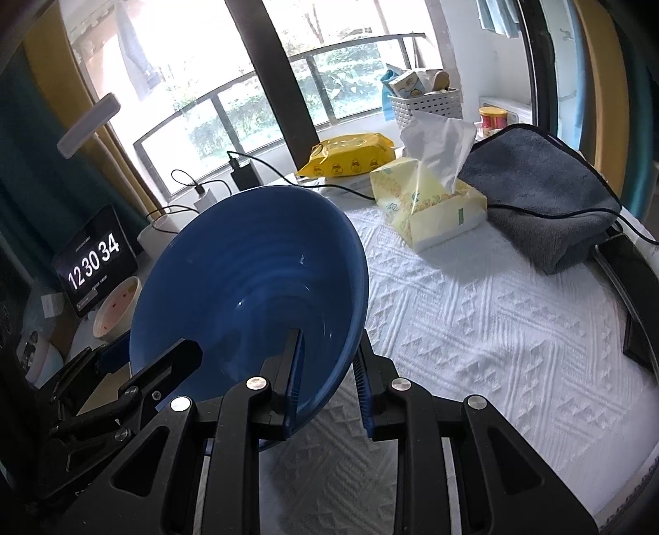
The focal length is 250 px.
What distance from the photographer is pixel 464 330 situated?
17.0cm

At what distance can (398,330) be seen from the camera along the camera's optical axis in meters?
0.194

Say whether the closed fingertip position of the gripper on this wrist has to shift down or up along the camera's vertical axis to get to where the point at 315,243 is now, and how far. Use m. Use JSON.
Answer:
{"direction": "up", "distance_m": 0.053}

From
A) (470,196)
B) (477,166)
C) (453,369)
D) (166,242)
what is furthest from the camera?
(166,242)

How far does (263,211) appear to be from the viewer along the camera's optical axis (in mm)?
175

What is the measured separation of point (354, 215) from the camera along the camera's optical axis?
1.073ft

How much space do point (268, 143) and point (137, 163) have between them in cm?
110.2

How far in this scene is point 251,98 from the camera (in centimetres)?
150.3

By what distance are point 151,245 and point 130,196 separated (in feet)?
0.412

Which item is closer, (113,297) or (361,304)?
(361,304)

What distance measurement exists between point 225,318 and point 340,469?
0.146 meters

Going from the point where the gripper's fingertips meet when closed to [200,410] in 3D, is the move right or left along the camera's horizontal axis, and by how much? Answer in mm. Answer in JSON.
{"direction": "left", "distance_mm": 42}

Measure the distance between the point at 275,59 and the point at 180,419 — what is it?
1.832ft

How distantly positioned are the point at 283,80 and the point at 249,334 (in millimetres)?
481

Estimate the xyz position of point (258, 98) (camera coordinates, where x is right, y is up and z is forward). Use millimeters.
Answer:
(-502, 1261, 1516)

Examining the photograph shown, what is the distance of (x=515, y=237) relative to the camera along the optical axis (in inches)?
7.75

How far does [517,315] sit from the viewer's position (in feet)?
0.515

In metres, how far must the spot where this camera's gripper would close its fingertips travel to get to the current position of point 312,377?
0.040

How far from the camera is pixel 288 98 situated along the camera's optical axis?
1.415 ft

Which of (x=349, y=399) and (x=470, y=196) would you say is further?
(x=470, y=196)

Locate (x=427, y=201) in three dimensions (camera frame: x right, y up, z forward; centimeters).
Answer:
(9.3, 6.2, 21.4)

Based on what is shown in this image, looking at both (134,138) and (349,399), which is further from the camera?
(134,138)

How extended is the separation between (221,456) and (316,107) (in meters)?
2.042

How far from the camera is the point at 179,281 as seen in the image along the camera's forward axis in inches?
6.95

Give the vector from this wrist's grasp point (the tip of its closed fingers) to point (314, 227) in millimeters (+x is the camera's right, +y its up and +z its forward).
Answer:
(-8, 63, 29)

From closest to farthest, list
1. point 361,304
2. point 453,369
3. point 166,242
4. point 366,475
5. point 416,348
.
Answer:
1. point 361,304
2. point 366,475
3. point 453,369
4. point 416,348
5. point 166,242

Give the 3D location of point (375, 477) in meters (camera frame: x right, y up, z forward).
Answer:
(0.031, -0.134, 0.120)
